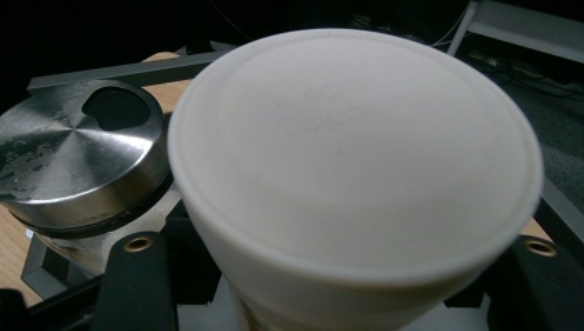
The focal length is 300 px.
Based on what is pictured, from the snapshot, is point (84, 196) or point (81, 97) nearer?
point (84, 196)

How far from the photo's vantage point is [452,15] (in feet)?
5.645

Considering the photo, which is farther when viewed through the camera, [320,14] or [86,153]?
[320,14]

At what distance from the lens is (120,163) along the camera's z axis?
11.2 cm

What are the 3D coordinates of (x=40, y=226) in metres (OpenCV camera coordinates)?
(-0.090, 0.022, 0.107)

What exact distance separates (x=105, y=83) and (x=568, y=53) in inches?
78.38

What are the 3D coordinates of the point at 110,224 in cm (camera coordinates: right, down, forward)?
(-6.8, 2.2, 11.2)

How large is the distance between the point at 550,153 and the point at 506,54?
729 millimetres

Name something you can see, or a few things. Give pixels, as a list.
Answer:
- white lid (354, 159)

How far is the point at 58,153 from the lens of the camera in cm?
11.2

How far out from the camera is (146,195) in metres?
0.118

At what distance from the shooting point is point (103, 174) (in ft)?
0.355

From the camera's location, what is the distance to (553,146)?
4.529 feet

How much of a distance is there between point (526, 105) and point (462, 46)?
0.486 m

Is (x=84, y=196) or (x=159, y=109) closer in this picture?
(x=84, y=196)

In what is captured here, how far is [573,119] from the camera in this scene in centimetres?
152.2

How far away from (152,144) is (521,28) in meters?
1.962

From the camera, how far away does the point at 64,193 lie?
0.102 m
